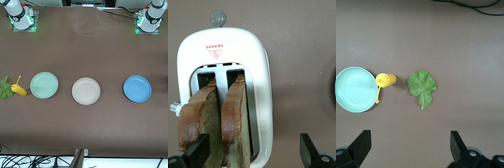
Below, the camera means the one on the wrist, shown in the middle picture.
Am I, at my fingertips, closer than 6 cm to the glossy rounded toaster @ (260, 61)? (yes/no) no
